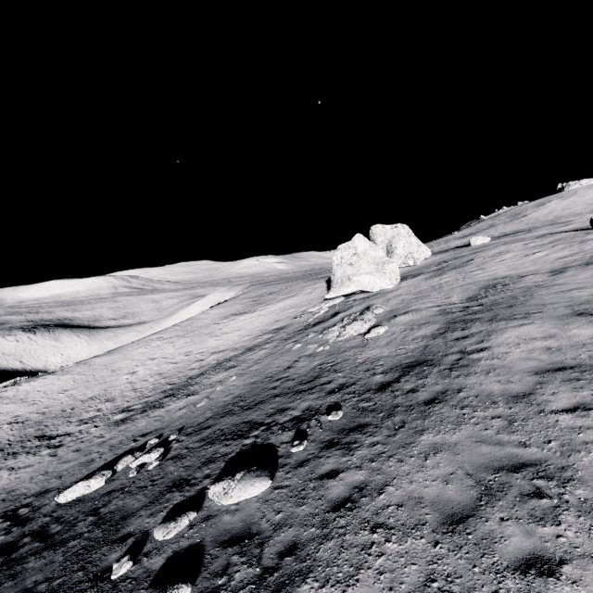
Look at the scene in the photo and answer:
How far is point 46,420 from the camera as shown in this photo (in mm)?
26766

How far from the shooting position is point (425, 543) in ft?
16.1

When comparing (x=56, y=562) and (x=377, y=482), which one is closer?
(x=377, y=482)

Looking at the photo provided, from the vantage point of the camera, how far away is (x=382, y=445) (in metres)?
7.73

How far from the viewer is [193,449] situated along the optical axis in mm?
12102

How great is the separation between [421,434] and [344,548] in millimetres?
3390

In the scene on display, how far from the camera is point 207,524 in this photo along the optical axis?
7324 mm

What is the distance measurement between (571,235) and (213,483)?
3172cm

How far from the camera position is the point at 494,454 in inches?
244

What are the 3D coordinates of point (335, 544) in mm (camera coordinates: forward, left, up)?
(5441, -723, -4549)

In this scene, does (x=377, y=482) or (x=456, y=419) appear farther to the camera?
(x=456, y=419)

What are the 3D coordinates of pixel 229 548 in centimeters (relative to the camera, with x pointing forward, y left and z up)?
(630, 143, -537)

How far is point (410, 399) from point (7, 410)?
40.7 metres

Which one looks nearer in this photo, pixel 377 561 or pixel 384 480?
pixel 377 561

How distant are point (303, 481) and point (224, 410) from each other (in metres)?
8.57

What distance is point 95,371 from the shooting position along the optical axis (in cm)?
3712

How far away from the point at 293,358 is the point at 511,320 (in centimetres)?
1177

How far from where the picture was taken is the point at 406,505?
5.73 m

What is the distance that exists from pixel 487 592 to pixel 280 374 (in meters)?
13.5

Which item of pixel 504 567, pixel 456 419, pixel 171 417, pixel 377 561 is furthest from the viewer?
pixel 171 417

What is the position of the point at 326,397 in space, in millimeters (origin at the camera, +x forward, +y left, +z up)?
(11750, -1193, -4021)

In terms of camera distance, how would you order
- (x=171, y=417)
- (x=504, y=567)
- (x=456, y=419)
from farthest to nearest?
(x=171, y=417) > (x=456, y=419) > (x=504, y=567)

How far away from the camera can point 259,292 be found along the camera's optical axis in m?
58.3
